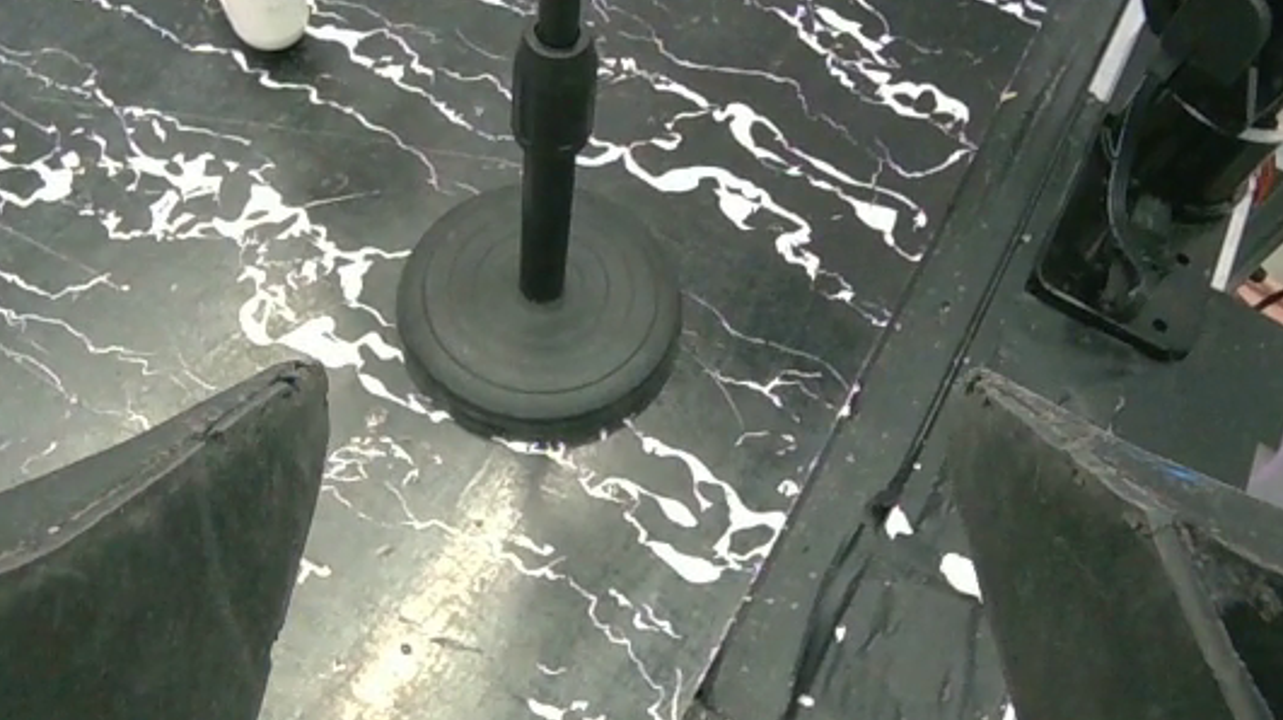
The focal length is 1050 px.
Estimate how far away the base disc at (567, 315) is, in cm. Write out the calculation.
Real size ~ 10.6 cm
Edge pixels: (400, 310), (680, 320)
Size in pixels = sqrt((680 - 400)**2 + (320 - 310)**2) = 280 px
Depth = focal length * real size / size in pixels = 1050 * 10.6 / 280 = 39.8 cm
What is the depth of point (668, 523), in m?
0.370
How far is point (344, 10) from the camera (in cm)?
48.8
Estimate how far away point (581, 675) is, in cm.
33.8
